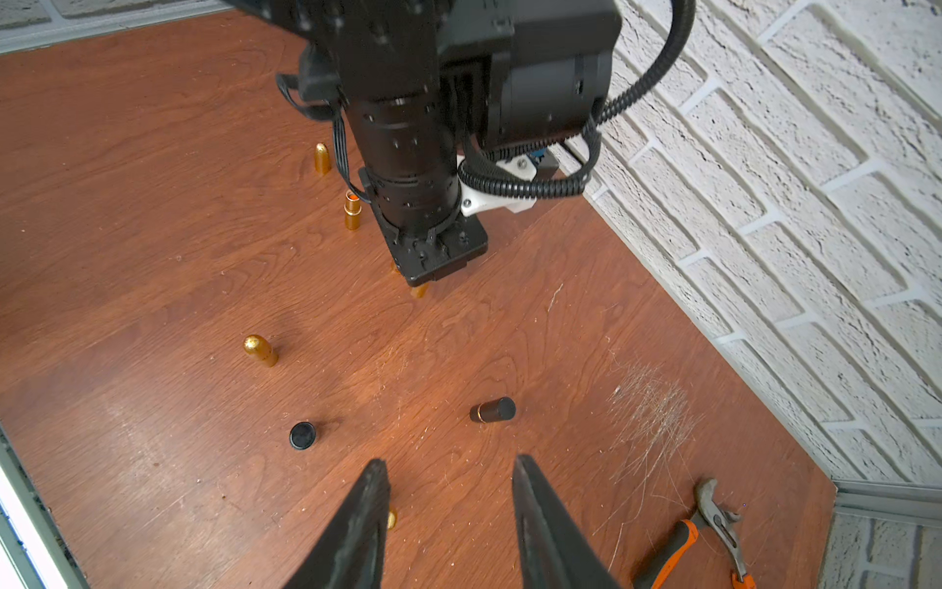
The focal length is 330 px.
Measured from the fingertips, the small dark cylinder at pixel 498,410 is 23cm away.
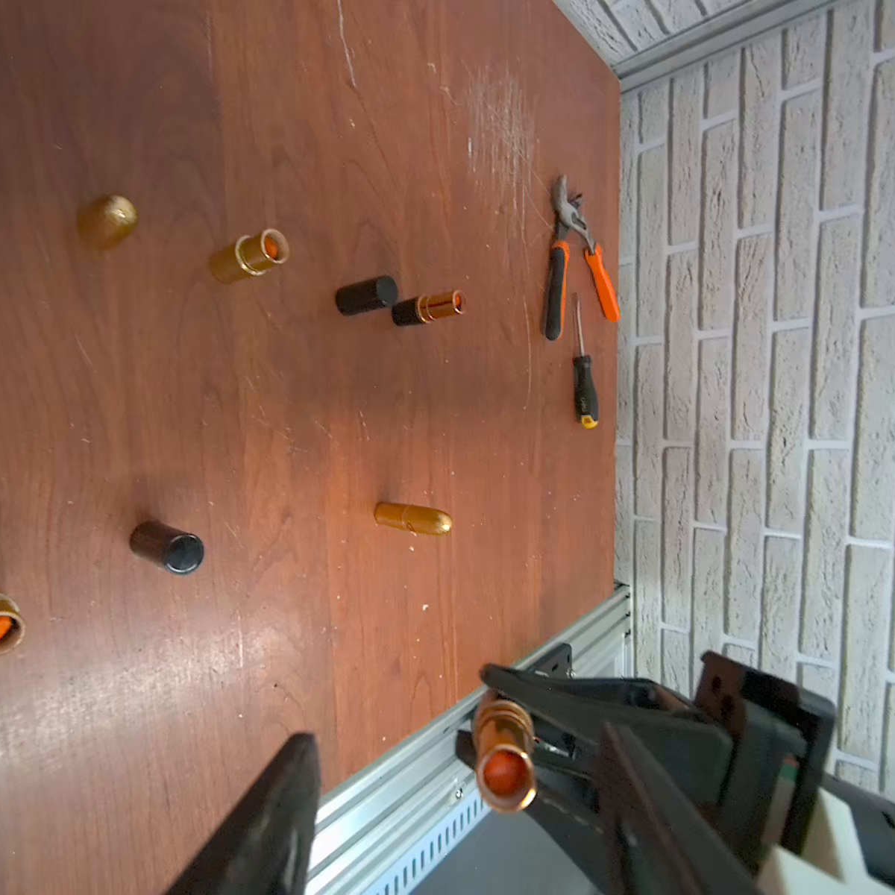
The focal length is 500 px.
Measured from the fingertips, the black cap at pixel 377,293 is 30cm away.
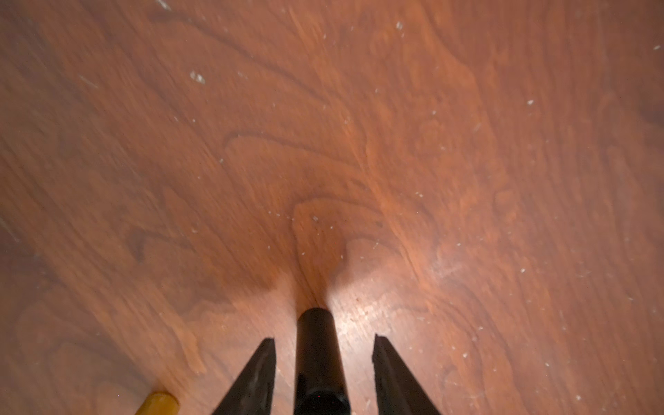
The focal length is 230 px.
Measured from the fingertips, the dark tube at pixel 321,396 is 2cm away.
